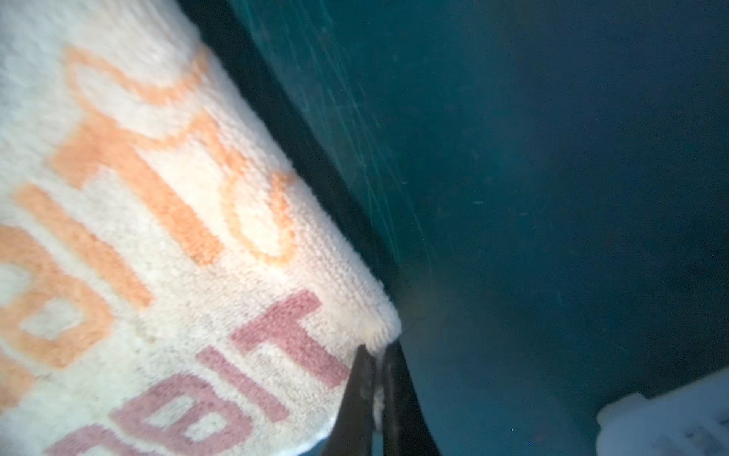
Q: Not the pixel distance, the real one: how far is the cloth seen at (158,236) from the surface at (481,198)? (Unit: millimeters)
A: 91 mm
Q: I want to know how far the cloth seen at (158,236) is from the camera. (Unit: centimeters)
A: 6.8 cm
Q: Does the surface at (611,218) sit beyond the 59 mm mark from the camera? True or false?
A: true
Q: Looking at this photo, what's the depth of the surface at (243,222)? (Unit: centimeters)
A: 6.9 cm
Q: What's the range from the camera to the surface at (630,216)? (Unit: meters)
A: 0.079 m
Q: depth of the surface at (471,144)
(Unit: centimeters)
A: 7.0 cm
